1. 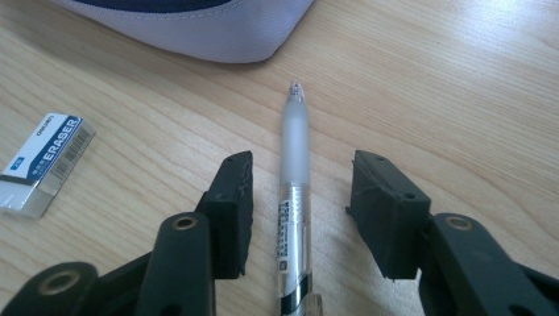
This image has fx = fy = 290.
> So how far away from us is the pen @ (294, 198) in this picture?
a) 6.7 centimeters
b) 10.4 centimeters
b
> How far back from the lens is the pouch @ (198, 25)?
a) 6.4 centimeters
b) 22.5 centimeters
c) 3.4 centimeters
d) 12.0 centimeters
d
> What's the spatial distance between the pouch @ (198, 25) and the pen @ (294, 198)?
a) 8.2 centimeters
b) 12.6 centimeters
a
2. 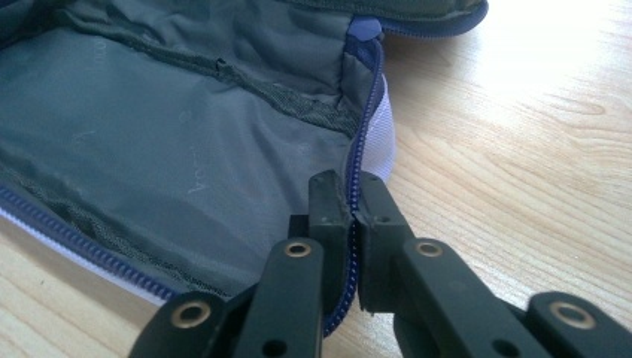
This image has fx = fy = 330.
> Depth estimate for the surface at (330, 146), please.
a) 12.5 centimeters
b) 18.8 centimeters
a
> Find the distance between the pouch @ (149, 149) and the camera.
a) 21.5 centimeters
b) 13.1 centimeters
b
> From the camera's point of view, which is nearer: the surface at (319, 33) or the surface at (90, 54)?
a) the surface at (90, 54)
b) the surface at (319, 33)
b
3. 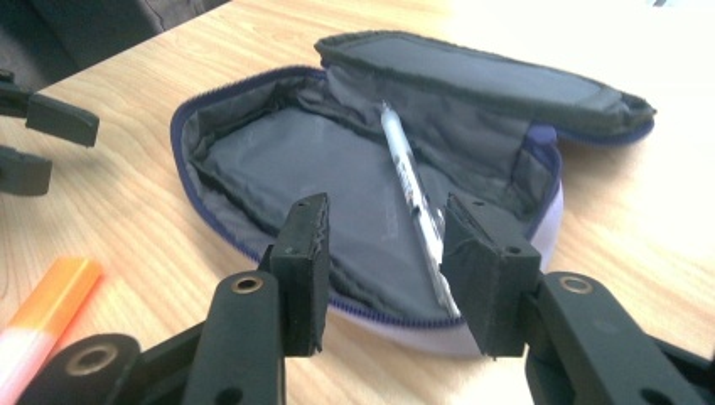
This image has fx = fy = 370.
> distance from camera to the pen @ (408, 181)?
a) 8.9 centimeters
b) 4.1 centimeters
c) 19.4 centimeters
c
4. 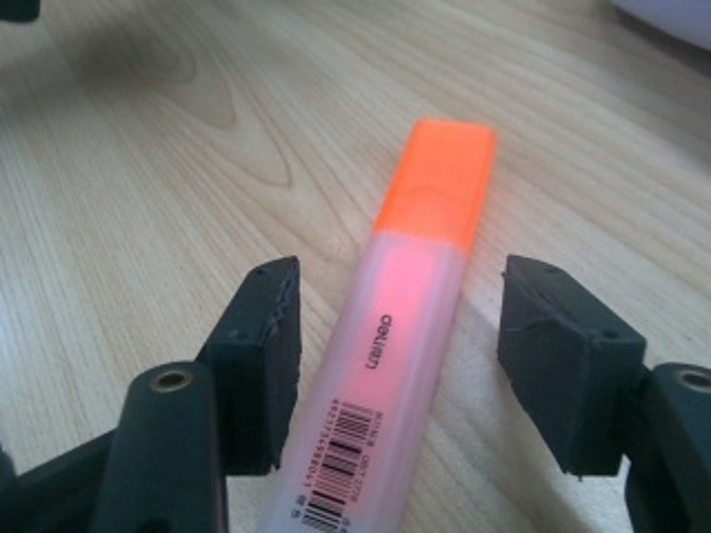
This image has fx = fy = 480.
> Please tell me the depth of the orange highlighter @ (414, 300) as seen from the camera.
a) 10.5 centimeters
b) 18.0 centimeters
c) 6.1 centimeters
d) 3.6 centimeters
a
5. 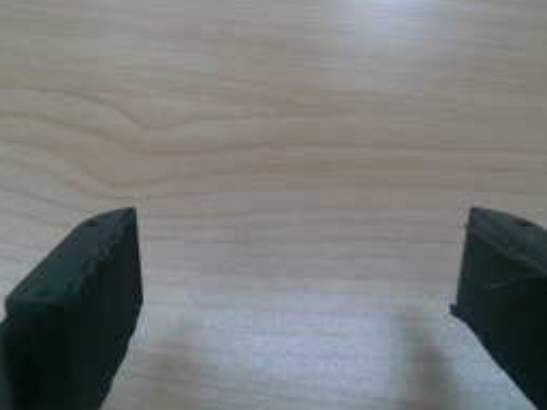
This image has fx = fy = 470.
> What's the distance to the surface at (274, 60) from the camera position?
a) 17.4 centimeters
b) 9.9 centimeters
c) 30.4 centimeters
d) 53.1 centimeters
a
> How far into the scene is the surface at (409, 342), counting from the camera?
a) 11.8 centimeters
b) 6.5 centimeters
a
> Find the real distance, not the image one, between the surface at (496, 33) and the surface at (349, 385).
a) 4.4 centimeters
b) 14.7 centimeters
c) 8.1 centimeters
b
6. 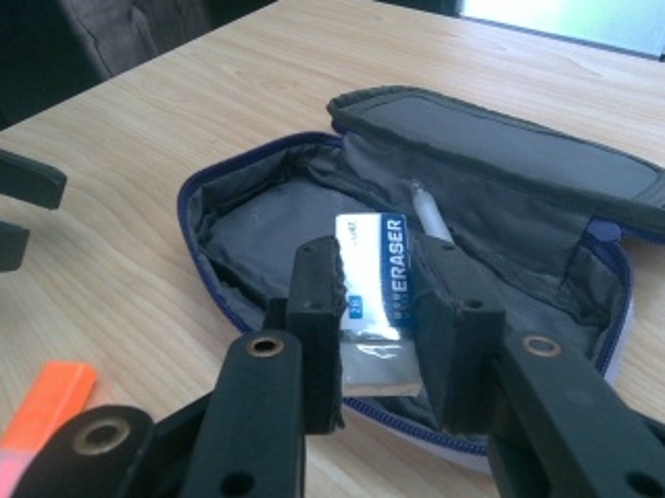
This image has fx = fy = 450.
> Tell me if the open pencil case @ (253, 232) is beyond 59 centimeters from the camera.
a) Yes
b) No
b
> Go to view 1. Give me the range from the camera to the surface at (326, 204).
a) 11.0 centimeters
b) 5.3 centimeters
a
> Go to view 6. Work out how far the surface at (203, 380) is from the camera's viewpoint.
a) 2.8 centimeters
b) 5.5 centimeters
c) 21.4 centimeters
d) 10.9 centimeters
c
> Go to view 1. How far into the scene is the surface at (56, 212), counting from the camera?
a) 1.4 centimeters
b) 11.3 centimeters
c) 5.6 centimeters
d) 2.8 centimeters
b
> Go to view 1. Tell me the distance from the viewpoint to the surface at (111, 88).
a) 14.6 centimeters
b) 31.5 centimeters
a
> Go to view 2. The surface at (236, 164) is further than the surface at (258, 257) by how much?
2.5 centimeters
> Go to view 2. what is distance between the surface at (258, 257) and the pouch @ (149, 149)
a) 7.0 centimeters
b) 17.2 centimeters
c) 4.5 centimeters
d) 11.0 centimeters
a
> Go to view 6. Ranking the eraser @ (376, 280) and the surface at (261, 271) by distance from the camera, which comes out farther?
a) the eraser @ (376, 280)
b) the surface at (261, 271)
b
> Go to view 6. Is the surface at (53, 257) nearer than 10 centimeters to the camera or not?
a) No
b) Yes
a
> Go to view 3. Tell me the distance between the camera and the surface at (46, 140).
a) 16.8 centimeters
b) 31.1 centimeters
b
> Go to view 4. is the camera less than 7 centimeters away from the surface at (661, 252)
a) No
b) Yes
a
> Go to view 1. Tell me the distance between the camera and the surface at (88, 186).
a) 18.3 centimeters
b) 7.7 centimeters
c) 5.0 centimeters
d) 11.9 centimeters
d
